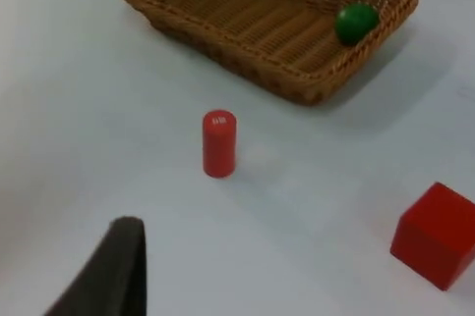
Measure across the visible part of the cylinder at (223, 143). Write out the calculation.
Actual size ≈ 2.8 cm
Opposite edges: (203, 143), (236, 143)
Apparent size = 236 - 203 = 33 px
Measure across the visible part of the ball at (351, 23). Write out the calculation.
Actual size ≈ 4.5 cm
Opposite edges: (337, 37), (371, 6)
Apparent size = sqrt((371 - 337)^2 + (37 - 6)^2) = 46 px
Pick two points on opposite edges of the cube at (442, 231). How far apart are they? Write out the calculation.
Actual size ≈ 6.5 cm
Opposite edges: (414, 270), (466, 198)
Apparent size = sqrt((466 - 414)^2 + (270 - 198)^2) = 89 px
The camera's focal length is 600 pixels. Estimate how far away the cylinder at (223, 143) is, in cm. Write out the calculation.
Depth = focal length * actual size / apparent size = 600 * 2.8 / 33 = 50.9 cm
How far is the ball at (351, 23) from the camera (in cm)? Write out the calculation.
Depth = focal length * actual size / apparent size = 600 * 4.5 / 46 = 58.7 cm
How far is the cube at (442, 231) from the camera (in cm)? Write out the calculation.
Depth = focal length * actual size / apparent size = 600 * 6.5 / 89 = 43.8 cm
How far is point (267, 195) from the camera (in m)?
0.512
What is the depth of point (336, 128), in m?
0.569
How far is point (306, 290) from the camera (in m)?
0.444
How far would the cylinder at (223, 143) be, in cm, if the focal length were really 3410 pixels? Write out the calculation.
Depth = focal length * actual size / apparent size = 3410 * 2.8 / 33 = 289.3 cm
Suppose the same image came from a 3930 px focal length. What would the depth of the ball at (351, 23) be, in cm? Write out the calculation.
Depth = focal length * actual size / apparent size = 3930 * 4.5 / 46 = 384.5 cm
